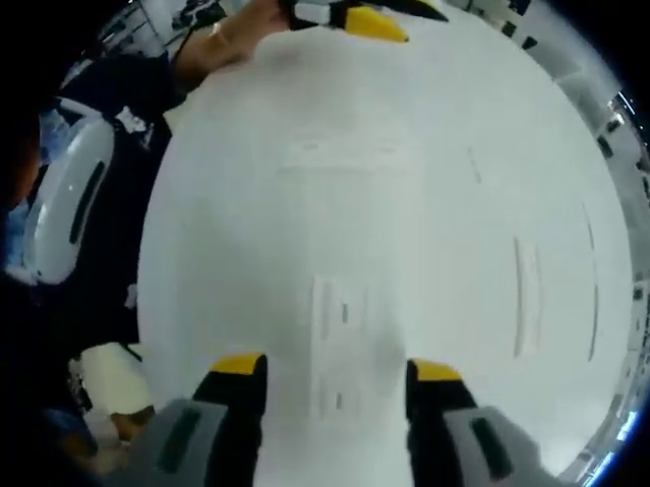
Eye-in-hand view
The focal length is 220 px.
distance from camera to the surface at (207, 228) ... 13.7 cm
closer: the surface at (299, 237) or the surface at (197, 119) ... The surface at (299, 237)
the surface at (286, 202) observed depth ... 13.6 cm
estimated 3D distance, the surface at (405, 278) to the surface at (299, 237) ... 6.8 cm
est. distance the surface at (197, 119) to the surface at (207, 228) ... 13.3 cm
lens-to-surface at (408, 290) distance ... 11.8 cm
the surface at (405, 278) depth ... 12.0 cm
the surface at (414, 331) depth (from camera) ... 11.2 cm
